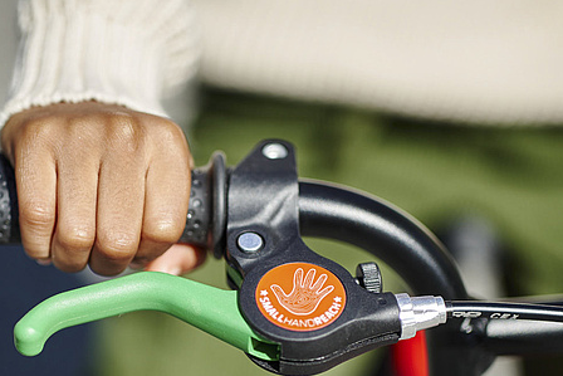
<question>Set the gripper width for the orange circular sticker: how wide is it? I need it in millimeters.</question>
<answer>approximately 31 millimeters</answer>
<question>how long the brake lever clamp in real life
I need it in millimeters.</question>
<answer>approximately 77 millimeters</answer>
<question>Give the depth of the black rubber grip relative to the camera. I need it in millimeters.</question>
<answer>approximately 361 millimeters</answer>
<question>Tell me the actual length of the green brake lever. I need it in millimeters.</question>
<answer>approximately 88 millimeters</answer>
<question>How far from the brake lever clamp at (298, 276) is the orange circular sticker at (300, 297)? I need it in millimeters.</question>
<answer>approximately 10 millimeters</answer>
